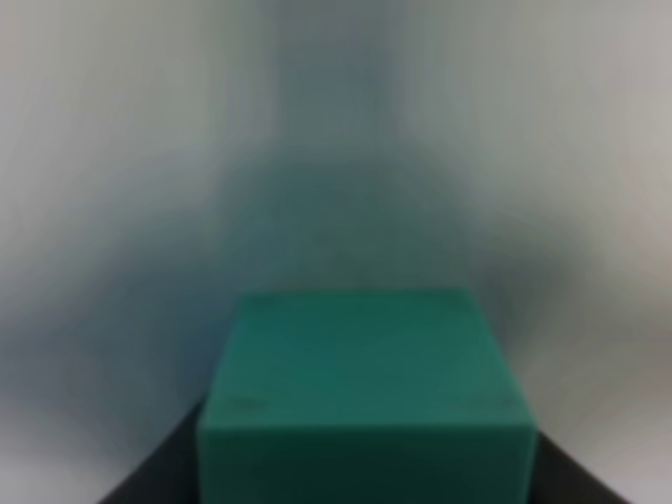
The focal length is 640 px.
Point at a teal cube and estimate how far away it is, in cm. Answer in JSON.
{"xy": [351, 398], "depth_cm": 8.4}
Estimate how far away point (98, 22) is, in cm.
9.5
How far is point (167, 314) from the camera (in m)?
0.111
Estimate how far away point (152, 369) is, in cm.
11.5
